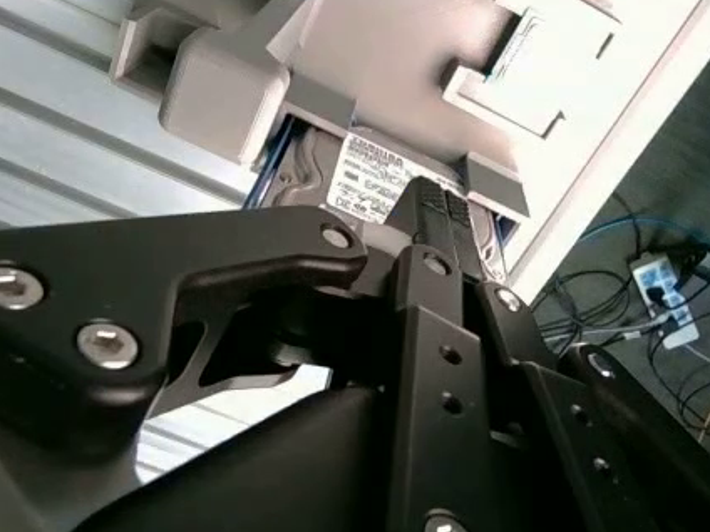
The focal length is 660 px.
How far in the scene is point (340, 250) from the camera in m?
0.11

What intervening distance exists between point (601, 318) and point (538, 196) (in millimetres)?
1130

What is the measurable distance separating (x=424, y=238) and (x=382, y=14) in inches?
7.67

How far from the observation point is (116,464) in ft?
0.24

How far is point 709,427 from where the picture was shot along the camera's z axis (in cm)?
150.9

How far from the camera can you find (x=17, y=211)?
0.38 meters

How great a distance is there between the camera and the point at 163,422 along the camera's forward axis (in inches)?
18.12

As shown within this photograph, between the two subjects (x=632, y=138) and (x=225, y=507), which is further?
(x=632, y=138)

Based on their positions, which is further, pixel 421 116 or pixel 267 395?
pixel 267 395

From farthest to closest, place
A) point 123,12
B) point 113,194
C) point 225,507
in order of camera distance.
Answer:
point 113,194
point 123,12
point 225,507

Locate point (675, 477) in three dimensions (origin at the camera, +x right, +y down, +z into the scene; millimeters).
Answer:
(49, 32, 98)

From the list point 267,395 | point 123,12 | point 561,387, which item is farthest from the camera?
point 267,395

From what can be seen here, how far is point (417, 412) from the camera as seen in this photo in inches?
3.11

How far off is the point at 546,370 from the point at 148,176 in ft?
1.00

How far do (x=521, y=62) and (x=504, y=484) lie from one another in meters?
0.25

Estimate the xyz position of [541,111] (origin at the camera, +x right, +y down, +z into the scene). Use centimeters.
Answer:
(8.8, -7.3, 30.5)

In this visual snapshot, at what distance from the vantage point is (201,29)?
184mm

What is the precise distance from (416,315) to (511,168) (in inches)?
9.97

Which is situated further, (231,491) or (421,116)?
(421,116)

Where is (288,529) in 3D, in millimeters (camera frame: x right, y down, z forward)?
(-6, 26, 66)

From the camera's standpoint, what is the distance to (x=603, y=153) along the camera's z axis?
331mm

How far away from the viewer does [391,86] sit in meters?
0.32
